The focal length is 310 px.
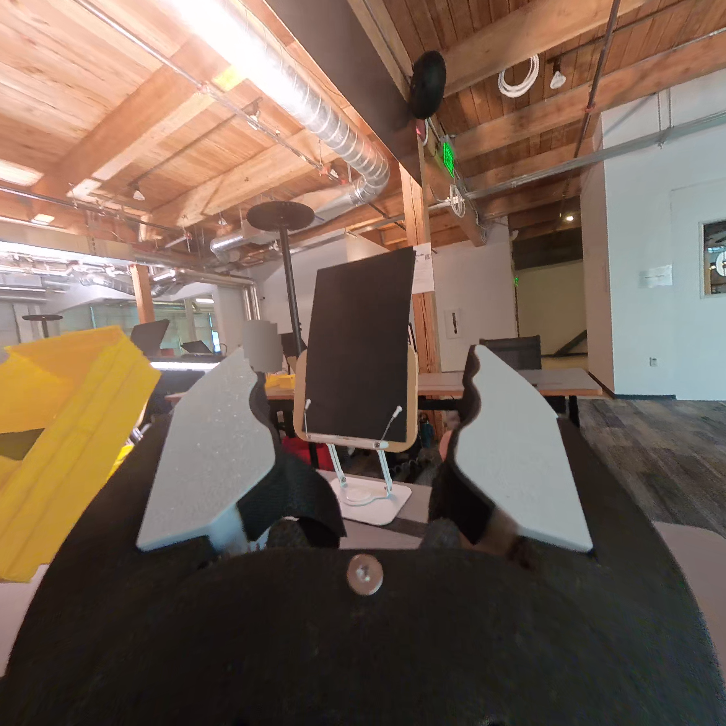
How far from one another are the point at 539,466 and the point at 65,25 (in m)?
3.72

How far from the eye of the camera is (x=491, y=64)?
97.47 inches

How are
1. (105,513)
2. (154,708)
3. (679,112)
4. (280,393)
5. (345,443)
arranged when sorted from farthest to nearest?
(679,112) > (280,393) > (345,443) > (105,513) > (154,708)

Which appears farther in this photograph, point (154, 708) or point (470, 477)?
point (470, 477)

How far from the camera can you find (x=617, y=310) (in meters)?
3.77

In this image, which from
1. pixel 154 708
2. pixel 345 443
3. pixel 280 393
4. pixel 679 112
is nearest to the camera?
pixel 154 708

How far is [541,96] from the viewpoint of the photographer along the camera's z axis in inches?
128.87

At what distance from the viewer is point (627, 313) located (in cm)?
373.2

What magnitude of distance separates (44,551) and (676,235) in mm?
5201

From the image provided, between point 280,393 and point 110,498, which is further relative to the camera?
point 280,393

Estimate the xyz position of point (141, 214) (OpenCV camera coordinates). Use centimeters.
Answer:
(-348.8, -233.0, 484.1)

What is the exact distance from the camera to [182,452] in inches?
2.97

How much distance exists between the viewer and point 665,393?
3.65 m

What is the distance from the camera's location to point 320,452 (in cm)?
251.1

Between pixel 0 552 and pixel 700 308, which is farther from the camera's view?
pixel 700 308

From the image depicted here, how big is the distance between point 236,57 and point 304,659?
2370mm

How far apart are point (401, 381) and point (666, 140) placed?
477.8cm

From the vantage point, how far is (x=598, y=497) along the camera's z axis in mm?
66

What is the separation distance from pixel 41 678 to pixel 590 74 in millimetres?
4763

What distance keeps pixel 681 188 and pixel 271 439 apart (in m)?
5.18

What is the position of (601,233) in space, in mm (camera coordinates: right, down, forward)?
(3120, -1695, 4025)

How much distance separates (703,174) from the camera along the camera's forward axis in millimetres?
3268

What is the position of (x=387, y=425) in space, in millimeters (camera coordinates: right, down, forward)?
(51, 134, 652)
